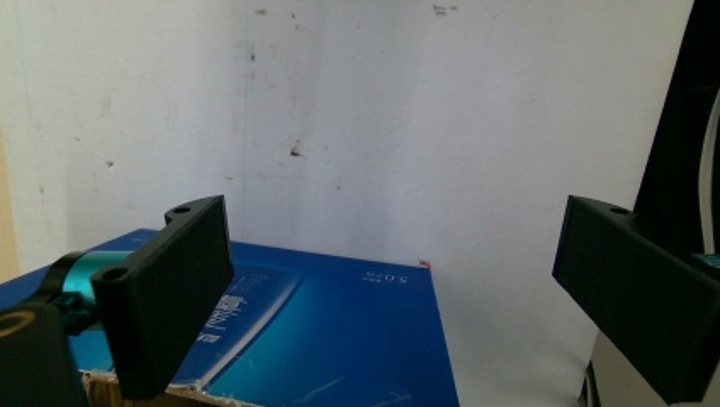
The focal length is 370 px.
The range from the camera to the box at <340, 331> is 0.192m.
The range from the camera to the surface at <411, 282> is 0.262m.
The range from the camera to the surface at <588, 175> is 0.266m.
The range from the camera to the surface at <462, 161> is 0.271m.
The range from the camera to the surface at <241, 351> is 0.168m.
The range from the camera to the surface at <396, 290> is 0.246m.
